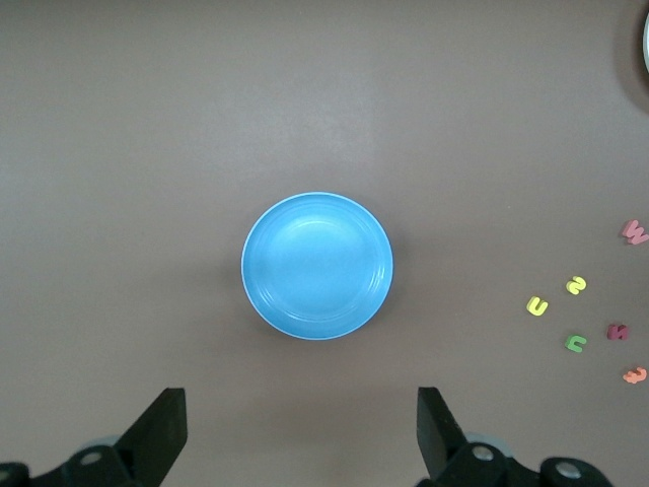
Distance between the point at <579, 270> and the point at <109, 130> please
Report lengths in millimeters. 669mm
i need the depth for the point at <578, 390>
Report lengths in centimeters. 59.0cm
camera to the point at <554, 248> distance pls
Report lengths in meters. 0.552m
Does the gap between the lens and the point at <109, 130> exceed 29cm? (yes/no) yes
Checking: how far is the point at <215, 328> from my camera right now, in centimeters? 54.7cm
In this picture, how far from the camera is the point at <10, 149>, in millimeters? 496mm
